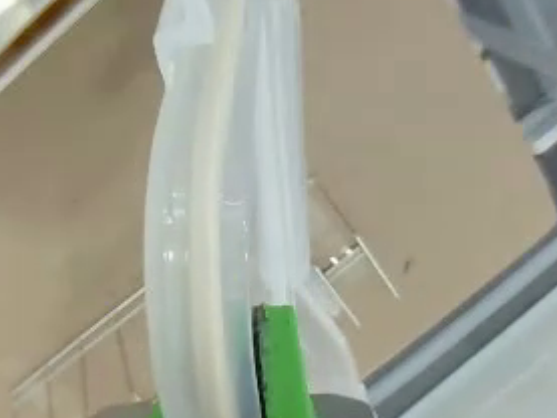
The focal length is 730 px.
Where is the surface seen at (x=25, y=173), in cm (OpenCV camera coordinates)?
(-17.6, -2.4, 48.8)

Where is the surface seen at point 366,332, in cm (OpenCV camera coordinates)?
(7.7, 10.7, 62.6)

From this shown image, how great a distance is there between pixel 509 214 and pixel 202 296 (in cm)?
54.8

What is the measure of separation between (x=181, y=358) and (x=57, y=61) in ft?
1.296

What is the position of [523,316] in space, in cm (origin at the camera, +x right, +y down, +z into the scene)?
(63.3, 27.8, 181.0)

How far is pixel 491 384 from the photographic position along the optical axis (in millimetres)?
1725

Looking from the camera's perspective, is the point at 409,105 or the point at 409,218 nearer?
the point at 409,105

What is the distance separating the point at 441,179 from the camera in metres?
0.582

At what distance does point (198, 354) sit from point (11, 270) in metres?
0.445

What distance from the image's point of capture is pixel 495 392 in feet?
5.588

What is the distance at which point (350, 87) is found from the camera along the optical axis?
0.528 m

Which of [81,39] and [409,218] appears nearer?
[81,39]

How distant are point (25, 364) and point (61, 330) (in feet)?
0.146

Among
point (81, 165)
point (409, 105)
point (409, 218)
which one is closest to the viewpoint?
point (81, 165)

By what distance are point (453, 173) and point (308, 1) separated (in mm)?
190

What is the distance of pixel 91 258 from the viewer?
52.8 cm

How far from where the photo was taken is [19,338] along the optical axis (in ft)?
1.767

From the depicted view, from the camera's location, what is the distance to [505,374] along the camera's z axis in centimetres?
172.2

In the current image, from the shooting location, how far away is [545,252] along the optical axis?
71.47 inches

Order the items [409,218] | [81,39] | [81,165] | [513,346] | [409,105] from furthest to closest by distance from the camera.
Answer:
[513,346] → [409,218] → [409,105] → [81,165] → [81,39]

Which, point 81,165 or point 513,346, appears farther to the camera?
point 513,346

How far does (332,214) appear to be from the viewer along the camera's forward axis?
56.6 centimetres

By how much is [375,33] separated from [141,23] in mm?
166
